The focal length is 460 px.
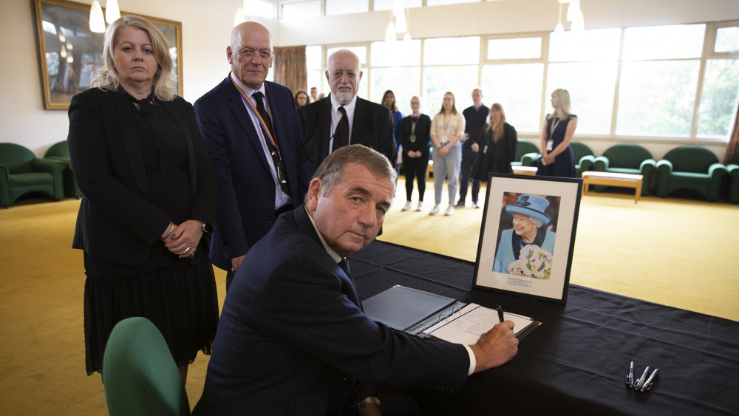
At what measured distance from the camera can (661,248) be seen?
5.05 m

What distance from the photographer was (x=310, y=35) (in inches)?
472

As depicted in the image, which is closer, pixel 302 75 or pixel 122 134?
pixel 122 134

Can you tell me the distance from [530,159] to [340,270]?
28.3ft

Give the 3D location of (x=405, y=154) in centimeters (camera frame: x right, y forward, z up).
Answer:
(54, 686, 80)

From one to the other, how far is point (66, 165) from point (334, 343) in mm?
7846

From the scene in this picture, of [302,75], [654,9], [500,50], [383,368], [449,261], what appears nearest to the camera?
[383,368]

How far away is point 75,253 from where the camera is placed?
4.58m

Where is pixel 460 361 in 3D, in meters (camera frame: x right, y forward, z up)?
(0.22, 1.12, -0.38)

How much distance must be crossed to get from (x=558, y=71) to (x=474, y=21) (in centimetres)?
210

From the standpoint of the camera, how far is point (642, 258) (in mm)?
4688

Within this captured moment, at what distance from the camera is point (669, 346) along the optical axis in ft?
4.15

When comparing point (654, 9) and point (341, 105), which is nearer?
point (341, 105)

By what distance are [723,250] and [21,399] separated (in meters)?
6.22

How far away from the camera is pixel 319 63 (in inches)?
481

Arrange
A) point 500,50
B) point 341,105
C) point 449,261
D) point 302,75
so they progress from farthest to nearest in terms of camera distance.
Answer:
point 302,75 → point 500,50 → point 341,105 → point 449,261

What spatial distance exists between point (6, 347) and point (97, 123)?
1928mm

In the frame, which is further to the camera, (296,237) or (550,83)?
(550,83)

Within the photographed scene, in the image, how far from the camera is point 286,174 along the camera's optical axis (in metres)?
2.19

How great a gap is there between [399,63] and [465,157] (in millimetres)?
4776

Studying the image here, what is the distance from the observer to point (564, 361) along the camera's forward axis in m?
1.18

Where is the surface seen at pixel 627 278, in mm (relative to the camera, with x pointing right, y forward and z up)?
(2274, 4039, -626)

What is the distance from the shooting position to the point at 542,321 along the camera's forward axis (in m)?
1.42
